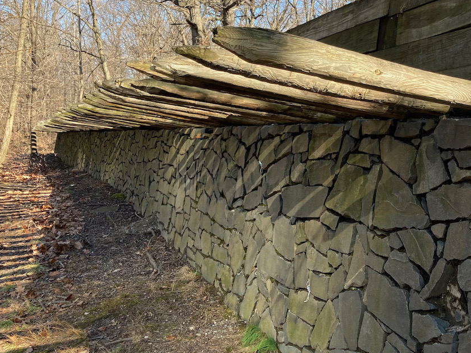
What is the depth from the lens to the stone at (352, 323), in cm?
327.6
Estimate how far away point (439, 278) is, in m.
2.573
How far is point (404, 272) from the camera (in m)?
2.728
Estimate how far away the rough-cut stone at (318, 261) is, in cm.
365.1
